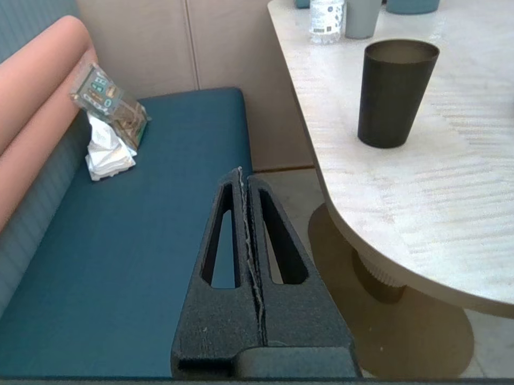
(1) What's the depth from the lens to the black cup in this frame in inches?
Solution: 15.7
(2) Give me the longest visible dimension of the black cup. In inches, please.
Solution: 5.2
